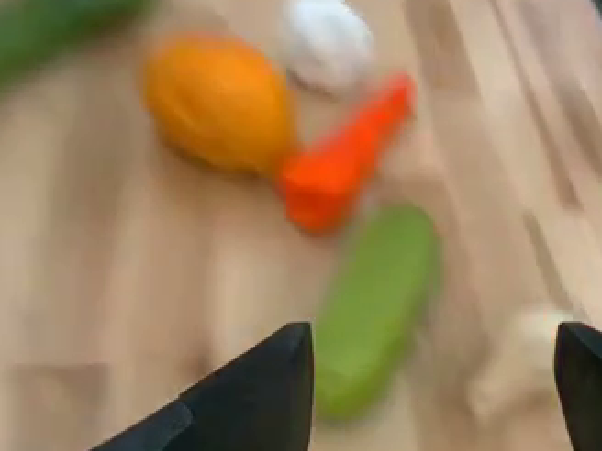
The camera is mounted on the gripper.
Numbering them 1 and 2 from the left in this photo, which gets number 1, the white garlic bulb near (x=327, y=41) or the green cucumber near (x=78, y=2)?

The green cucumber.

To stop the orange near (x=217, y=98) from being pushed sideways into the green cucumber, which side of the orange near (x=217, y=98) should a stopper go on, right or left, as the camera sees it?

Left.

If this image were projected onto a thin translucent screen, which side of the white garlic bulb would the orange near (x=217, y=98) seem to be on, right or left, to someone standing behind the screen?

Right.

